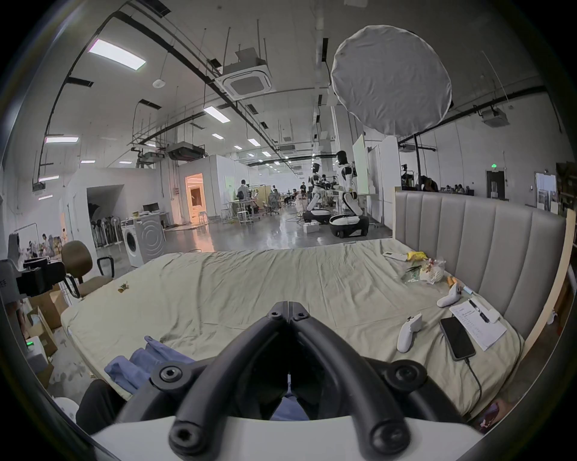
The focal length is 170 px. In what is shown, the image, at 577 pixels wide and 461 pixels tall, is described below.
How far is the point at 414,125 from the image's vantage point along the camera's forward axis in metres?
0.828

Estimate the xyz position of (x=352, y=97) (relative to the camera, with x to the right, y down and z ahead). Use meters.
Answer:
(0.458, -0.967, 0.929)

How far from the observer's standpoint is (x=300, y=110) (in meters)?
6.630

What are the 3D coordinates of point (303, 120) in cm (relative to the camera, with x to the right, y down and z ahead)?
(73.8, -545.8, 727.1)

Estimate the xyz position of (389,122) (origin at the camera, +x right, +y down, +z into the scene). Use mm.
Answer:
(734, -791, 937)

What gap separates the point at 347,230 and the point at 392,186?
1.175 m

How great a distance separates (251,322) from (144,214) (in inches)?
116.92

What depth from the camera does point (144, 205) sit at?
5.389 m

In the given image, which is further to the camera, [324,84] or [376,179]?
[324,84]

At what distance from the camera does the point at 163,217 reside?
6.369 m

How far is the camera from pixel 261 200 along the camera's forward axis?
6979 millimetres

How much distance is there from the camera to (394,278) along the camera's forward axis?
24.39 inches

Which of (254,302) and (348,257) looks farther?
(348,257)

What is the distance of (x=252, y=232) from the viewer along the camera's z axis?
438.8 cm

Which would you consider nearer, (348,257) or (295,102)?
(348,257)

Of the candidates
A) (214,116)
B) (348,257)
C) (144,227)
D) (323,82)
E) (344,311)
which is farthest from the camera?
(323,82)

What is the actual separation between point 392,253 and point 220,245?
331.0 cm

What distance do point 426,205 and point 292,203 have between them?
657.8cm

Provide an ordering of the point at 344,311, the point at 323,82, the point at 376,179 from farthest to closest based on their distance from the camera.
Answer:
the point at 323,82, the point at 376,179, the point at 344,311

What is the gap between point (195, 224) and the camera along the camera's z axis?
21.708ft

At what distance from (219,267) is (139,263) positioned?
232.9cm

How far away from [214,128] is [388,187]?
25.190ft

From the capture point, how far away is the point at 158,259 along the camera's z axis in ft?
3.857
